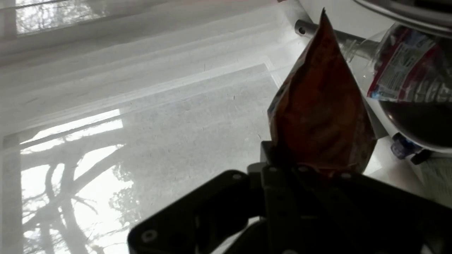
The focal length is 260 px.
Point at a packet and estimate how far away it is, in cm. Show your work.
Location: (325, 116)
Endpoints: (269, 128), (356, 84)
Size in the image = √((356 - 269)² + (128 - 84)²) = 97 px
Physical size ≈ 5.9 cm
Distance = focal length × physical size / size in the image = 260 × 5.9 / 97 = 15.8 cm
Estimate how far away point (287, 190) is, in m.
0.102
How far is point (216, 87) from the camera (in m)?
0.498
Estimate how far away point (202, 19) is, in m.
0.564
